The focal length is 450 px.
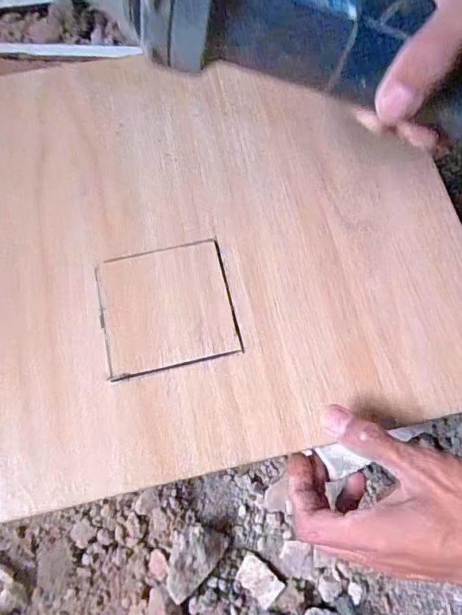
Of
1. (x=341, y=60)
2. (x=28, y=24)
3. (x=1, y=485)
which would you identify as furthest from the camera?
(x=28, y=24)

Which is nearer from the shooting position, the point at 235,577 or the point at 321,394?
the point at 321,394

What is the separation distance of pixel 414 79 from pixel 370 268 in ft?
0.56

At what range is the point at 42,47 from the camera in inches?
21.39

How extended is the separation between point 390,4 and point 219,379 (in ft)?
0.82

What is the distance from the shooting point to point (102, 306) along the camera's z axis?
13.96 inches

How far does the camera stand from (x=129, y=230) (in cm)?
37.8

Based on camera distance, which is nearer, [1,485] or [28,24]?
[1,485]

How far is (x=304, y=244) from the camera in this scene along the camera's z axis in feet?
1.22

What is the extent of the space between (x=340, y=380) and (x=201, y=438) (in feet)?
0.37

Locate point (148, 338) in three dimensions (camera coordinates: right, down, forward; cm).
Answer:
(-6.3, 2.4, 34.6)

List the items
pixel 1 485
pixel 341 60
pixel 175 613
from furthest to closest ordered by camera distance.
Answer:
pixel 175 613 > pixel 1 485 > pixel 341 60

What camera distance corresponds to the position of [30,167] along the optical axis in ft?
1.34

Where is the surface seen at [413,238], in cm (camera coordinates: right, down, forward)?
(15.4, -5.8, 37.3)

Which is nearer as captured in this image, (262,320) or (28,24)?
(262,320)

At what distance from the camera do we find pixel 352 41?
22.0 cm

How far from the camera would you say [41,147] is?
1.361ft

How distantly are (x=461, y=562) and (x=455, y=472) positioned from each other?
0.154ft

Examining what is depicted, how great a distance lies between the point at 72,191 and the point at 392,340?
296 mm

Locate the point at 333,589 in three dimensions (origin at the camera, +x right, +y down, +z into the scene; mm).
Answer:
(88, 240, 373)

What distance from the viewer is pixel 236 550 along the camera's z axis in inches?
15.33

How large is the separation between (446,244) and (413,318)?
0.244 ft

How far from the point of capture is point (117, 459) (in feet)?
1.04
